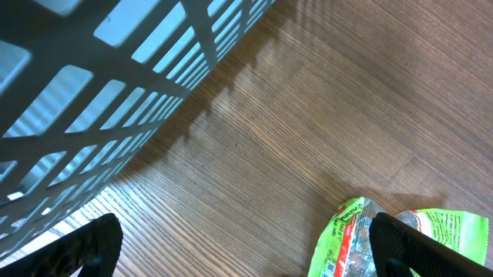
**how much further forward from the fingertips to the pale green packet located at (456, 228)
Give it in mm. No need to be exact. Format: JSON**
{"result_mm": 126}

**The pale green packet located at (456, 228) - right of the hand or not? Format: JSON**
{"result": true}

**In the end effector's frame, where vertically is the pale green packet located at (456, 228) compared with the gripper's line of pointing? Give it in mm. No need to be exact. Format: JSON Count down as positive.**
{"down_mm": 131}

